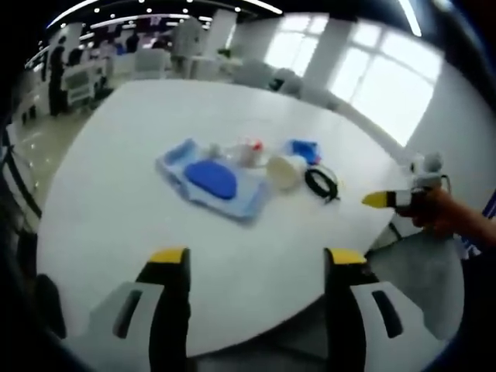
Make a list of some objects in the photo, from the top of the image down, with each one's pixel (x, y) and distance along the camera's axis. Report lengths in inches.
- gray chair: [149, 63], 54.2 in
- gray chair: [204, 69], 91.5 in
- gray chair: [253, 73], 80.3 in
- gray chair: [282, 74], 97.3 in
- gray chair: [291, 86], 82.5 in
- gray chair: [321, 98], 61.8 in
- blue package: [308, 150], 19.5 in
- white cup: [248, 156], 14.0 in
- white cup: [285, 173], 13.2 in
- blue oval object: [215, 179], 11.7 in
- light blue cloth: [253, 191], 12.3 in

